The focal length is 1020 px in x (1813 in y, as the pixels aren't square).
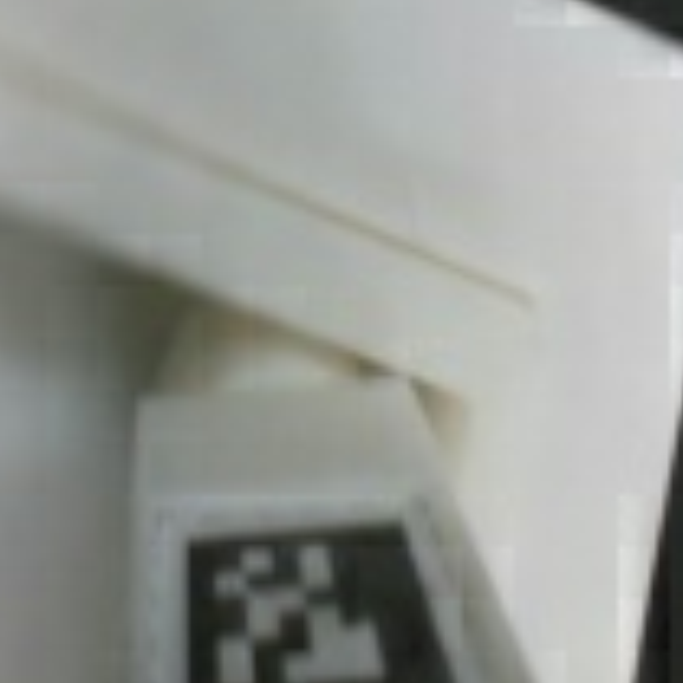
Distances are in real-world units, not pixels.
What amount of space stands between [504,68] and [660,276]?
2.4 cm

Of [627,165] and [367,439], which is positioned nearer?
[367,439]

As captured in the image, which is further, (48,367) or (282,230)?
(48,367)

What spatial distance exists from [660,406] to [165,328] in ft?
0.213

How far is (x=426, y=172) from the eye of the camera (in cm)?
11.8

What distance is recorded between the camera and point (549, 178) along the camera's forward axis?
0.396 ft

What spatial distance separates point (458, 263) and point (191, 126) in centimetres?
3.2

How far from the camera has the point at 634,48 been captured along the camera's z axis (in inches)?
4.74

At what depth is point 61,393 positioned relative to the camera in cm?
14.2

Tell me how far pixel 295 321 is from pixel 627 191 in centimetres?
4.0

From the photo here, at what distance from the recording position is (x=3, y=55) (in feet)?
0.354

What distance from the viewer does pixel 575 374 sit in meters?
0.124

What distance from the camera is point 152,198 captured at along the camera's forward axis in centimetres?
11.3

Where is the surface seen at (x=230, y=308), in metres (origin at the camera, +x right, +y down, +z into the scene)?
(-0.013, -0.002, 0.123)

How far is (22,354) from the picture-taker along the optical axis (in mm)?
140

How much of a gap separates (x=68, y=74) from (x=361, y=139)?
0.108ft

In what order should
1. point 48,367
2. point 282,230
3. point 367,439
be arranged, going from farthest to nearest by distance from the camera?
1. point 48,367
2. point 282,230
3. point 367,439

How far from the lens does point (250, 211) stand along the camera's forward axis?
0.115m

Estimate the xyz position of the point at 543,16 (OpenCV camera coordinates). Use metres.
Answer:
(0.023, -0.021, 0.118)

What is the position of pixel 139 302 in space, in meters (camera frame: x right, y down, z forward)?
(-0.028, -0.003, 0.142)

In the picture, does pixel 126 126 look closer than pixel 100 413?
Yes

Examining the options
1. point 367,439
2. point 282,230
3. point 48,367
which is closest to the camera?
point 367,439

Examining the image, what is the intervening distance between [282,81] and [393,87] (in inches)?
0.50
